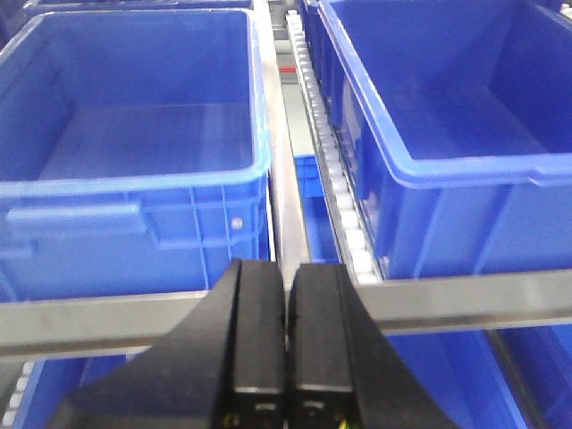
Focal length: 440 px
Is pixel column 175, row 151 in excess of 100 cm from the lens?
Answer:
no
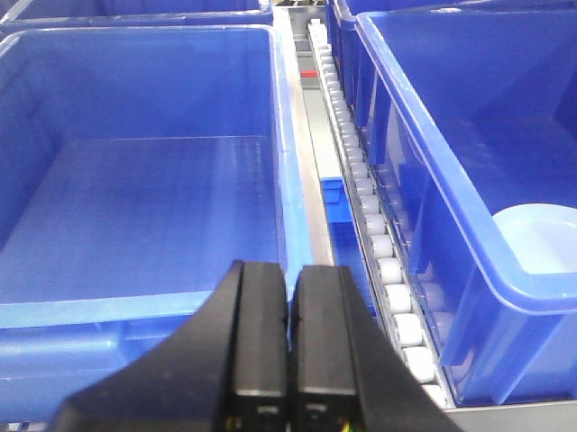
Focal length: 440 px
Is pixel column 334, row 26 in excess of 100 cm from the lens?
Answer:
no
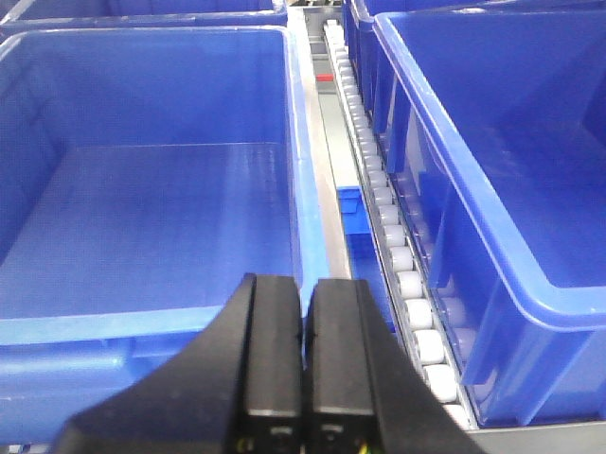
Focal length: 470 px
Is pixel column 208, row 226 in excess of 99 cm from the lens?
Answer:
no
